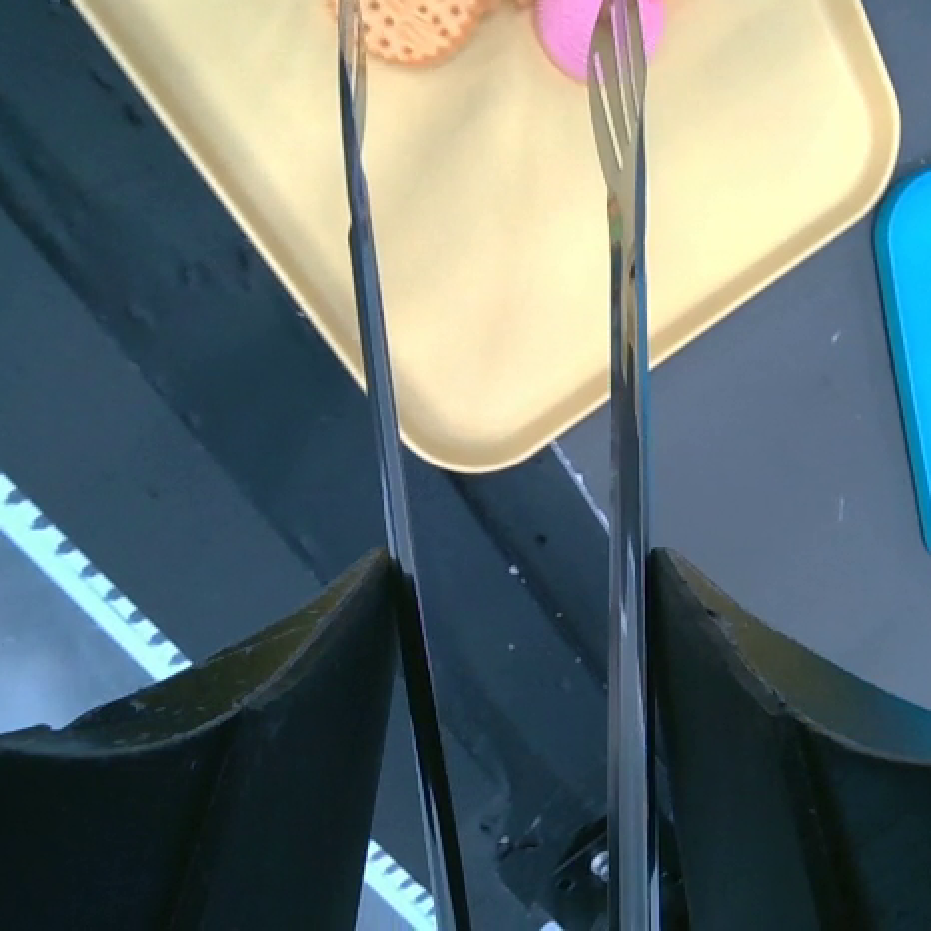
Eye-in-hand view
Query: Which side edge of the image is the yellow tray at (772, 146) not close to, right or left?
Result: left
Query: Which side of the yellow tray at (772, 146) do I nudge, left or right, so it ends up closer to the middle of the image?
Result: right
